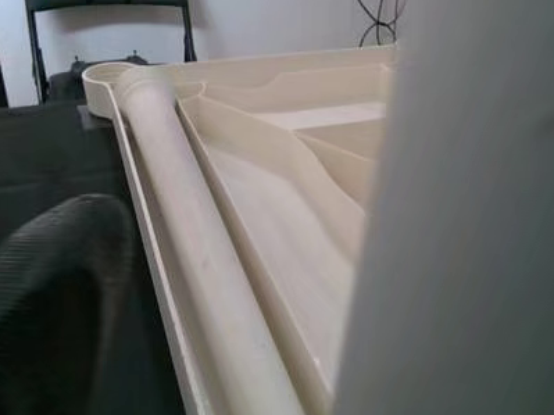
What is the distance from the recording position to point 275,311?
0.862 feet

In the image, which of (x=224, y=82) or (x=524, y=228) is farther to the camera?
(x=224, y=82)

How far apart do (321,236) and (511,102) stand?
261 mm

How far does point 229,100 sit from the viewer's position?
1.635 ft

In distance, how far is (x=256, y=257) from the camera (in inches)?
11.43

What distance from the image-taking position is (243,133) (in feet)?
1.412

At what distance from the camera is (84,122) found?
0.489 m

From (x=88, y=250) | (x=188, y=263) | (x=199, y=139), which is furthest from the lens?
(x=199, y=139)

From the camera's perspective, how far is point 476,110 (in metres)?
0.082

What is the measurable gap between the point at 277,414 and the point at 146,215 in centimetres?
14.4

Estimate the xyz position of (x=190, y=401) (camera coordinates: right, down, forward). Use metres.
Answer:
(-0.032, 0.073, 0.218)

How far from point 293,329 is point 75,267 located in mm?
183

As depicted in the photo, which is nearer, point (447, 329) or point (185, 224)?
point (447, 329)

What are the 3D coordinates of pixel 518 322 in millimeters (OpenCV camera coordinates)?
(20, 9, 48)

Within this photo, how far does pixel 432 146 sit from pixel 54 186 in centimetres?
35.8

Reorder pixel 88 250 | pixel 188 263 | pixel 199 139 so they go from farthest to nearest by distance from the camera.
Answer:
pixel 199 139 → pixel 188 263 → pixel 88 250

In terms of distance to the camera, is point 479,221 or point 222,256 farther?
point 222,256

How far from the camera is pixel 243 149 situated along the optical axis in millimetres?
423

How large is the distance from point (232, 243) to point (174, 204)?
41 mm

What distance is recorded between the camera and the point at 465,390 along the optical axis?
0.051 m

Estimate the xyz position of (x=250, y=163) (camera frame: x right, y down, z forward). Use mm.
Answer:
(-19, -32, 409)

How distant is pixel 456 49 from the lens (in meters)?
0.095

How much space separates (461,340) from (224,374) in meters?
0.184
